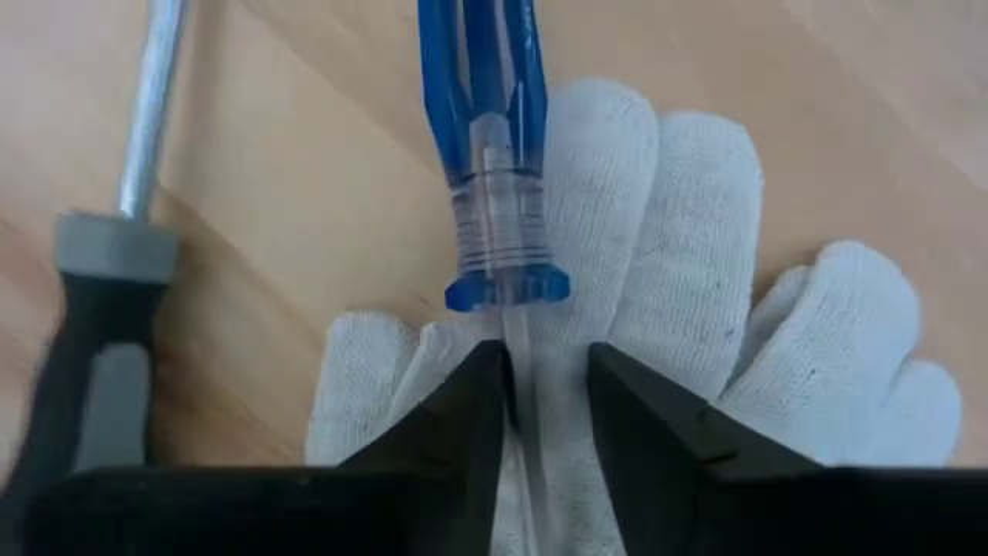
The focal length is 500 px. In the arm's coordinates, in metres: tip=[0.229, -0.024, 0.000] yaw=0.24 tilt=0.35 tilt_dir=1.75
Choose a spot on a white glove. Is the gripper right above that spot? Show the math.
White glove: pixel (726, 355)
Going straight down, the gripper lands at: (550, 364)
Offset right in the image ≈ 0.036 m
Offset up in the image ≈ 0.004 m
Image right, in the arm's axes = (cos(yaw), sin(yaw)) = (cos(0.24), sin(0.24)) = (0.971, 0.238)
Image up, in the arm's axes = (-sin(yaw), cos(yaw)) = (-0.238, 0.971)
Move = offset right × image right + offset up × image up = 0.036 × (0.971, 0.238) + 0.004 × (-0.238, 0.971) = (0.034, 0.012) m
Target = tip + move = (0.229, -0.024) + (0.034, 0.012) = (0.263, -0.012) m
Distance to move = √(0.034² + 0.012²) = 0.036 m
Lined up (within 0.02 m)? 0.036 ≥ 0.02, so no
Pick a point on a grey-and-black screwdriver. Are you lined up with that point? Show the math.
Grey-and-black screwdriver: pixel (101, 309)
Going straight down, the gripper lands at: (550, 364)
Offset right in the image ≈ -0.091 m
Offset up in the image ≈ 0.013 m
Image right, in the arm's axes = (cos(yaw), sin(yaw)) = (cos(0.24), sin(0.24)) = (0.971, 0.238)
Image up, in the arm's axes = (-sin(yaw), cos(yaw)) = (-0.238, 0.971)
Move = offset right × image right + offset up × image up = -0.091 × (0.971, 0.238) + 0.013 × (-0.238, 0.971) = (-0.091, -0.009) m
Target = tip + move = (0.229, -0.024) + (-0.091, -0.009) = (0.138, -0.033) m
Distance to move = √((-0.091)² + (-0.009)²) = 0.091 m
Lined up (within 0.02 m)? 0.091 ≥ 0.02, so no
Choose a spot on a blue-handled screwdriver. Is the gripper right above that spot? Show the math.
Blue-handled screwdriver: pixel (493, 139)
Going straight down, the gripper lands at: (550, 364)
Offset right in the image ≈ -0.012 m
Offset up in the image ≈ 0.046 m
Image right, in the arm's axes = (cos(yaw), sin(yaw)) = (cos(0.24), sin(0.24)) = (0.971, 0.238)
Image up, in the arm's axes = (-sin(yaw), cos(yaw)) = (-0.238, 0.971)
Move = offset right × image right + offset up × image up = -0.012 × (0.971, 0.238) + 0.046 × (-0.238, 0.971) = (-0.023, 0.042) m
Target = tip + move = (0.229, -0.024) + (-0.023, 0.042) = (0.206, 0.018) m
Distance to move = √((-0.023)² + 0.042²) = 0.048 m
Lined up (within 0.02 m)? 0.048 ≥ 0.02, so no
